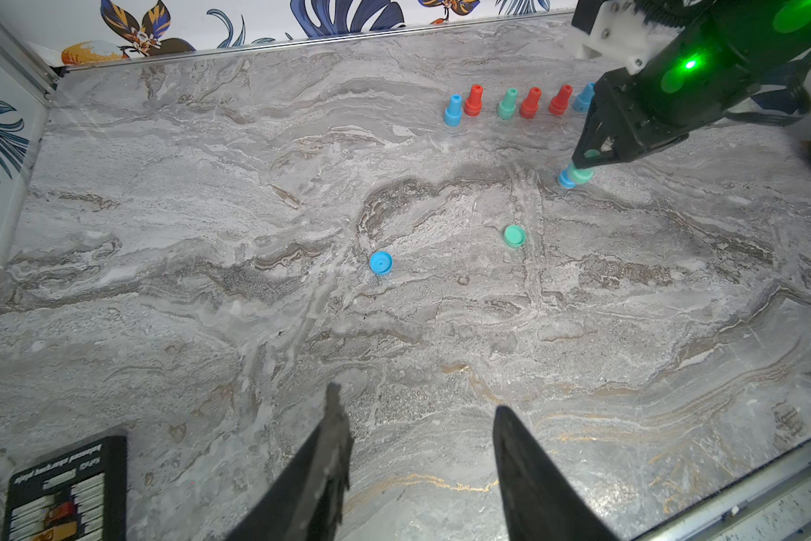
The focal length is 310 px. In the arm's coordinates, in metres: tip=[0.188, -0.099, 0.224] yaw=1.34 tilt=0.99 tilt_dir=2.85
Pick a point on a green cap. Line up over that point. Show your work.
Green cap: pixel (515, 234)
Where the gripper would land: (401, 432)
Error right in the picture ≈ 0.136 m
Error up in the picture ≈ 0.204 m
Picture right, in the arm's axes = (cos(yaw), sin(yaw)) = (cos(1.34), sin(1.34)) = (0.229, 0.973)
Picture up, in the arm's axes = (-sin(yaw), cos(yaw)) = (-0.973, 0.229)
Move = error right · picture right + error up · picture up = 0.136 · (0.229, 0.973) + 0.204 · (-0.973, 0.229) = (-0.167, 0.179) m
Goal = tip + move = (0.188, -0.099) + (-0.167, 0.179) = (0.021, 0.080) m
Distance to move = √((-0.167)² + 0.179²) = 0.245 m
Lined up before the move (within 0.02 m)? 0.245 ≥ 0.02, so no
